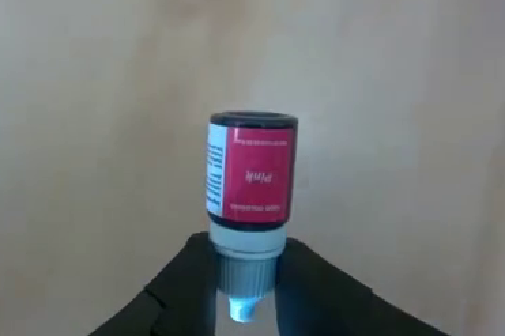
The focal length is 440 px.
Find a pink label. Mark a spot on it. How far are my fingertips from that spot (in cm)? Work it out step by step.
Where the fingertips would meet: pixel (245, 253), depth: about 11.0 cm
Pink label: pixel (259, 150), depth: about 8.8 cm
Ahead = object depth - fingertip depth = 8.8 - 11.0 = -2.2 cm
Right of the fingertips: about 0.1 cm
Down from the fingertips: about -2.4 cm
Total distance = sqrt(ahead^2 + right^2 + down^2) = sqrt((-2.2)^2 + 0.1^2 + (-2.4)^2) = 3.3 cm
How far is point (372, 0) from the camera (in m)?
0.12
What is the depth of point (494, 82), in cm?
12.5
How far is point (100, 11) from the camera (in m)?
0.12
